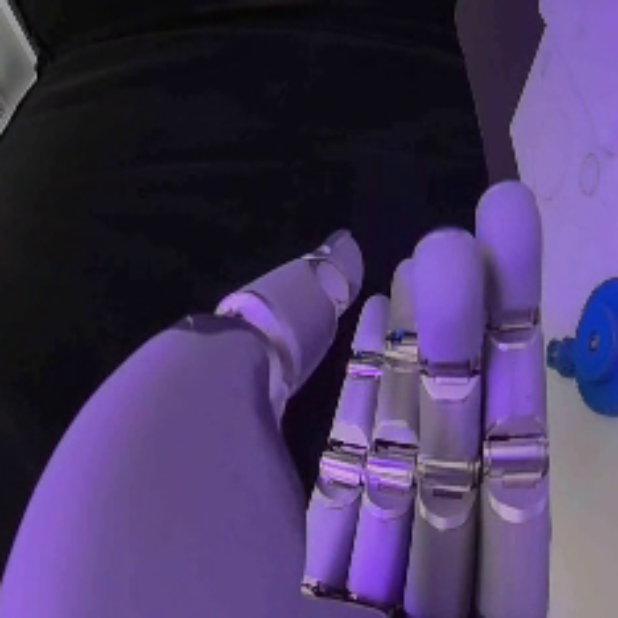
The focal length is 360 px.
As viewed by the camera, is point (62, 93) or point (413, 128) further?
point (62, 93)

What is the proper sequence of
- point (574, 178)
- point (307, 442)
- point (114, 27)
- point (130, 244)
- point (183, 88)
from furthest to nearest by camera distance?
point (114, 27), point (183, 88), point (130, 244), point (307, 442), point (574, 178)

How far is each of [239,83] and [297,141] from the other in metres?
0.30

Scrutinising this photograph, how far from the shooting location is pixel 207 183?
34.52 inches

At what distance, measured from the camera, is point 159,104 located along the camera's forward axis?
1035 millimetres

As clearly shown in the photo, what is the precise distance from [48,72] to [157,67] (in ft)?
2.29

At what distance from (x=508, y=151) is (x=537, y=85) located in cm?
7.3

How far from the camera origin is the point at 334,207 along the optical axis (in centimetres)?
82.0

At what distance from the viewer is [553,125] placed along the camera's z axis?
0.25 metres

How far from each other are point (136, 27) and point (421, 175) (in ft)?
4.29

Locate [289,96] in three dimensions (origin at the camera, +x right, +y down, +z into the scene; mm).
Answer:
(-49, -497, 990)

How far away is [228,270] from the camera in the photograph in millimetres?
771

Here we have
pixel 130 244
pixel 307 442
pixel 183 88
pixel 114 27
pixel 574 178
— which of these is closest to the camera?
pixel 574 178

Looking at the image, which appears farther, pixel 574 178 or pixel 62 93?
pixel 62 93

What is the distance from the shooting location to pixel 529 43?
0.28 meters

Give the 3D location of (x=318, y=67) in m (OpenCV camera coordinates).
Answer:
(0.037, -0.602, 1.041)

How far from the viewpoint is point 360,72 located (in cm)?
102.4

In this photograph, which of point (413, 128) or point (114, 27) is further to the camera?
point (114, 27)

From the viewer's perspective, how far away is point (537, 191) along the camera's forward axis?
0.28 meters

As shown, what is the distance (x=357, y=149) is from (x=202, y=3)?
3.227ft

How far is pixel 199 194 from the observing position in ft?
2.84

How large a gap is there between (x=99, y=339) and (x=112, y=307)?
68mm

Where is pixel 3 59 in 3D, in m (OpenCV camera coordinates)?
(-1.319, -0.984, 1.131)
